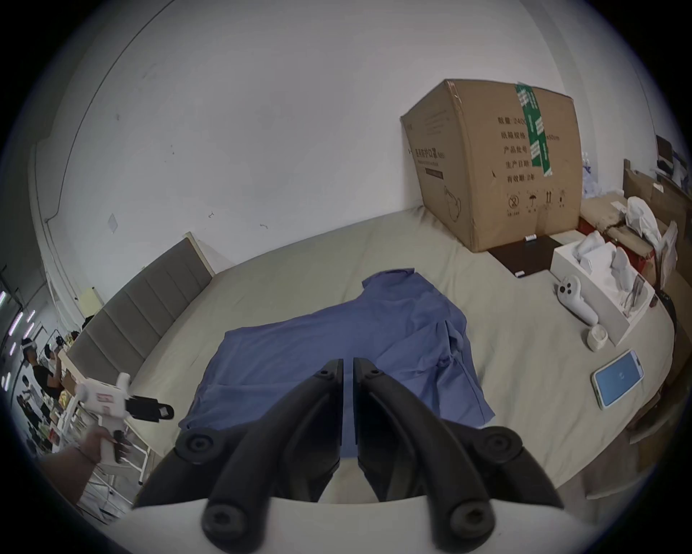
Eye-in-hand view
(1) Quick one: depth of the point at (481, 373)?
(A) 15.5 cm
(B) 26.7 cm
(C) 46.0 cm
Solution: B
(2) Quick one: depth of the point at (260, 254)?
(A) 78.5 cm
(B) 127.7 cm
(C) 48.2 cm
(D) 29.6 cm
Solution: B
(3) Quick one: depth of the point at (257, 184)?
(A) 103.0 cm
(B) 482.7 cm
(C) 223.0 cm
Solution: A
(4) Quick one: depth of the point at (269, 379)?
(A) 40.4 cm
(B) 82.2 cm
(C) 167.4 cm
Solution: A
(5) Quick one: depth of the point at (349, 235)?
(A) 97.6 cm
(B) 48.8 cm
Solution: A
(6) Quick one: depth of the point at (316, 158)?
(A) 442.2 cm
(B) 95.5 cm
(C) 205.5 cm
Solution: B
